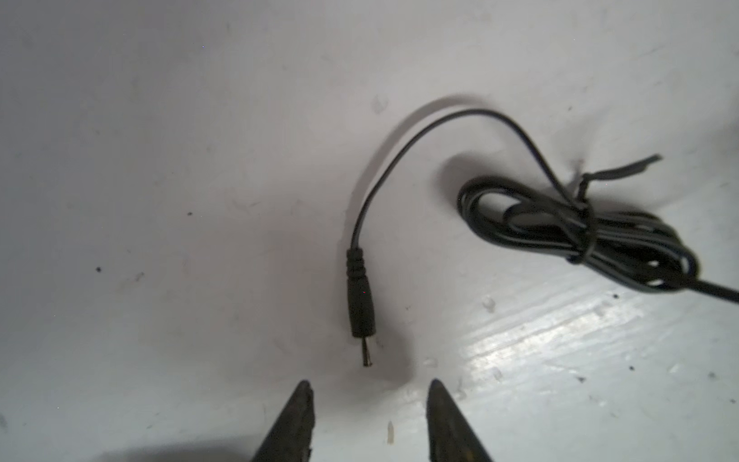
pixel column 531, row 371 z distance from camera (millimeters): 105
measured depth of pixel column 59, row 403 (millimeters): 124
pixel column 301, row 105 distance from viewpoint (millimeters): 98
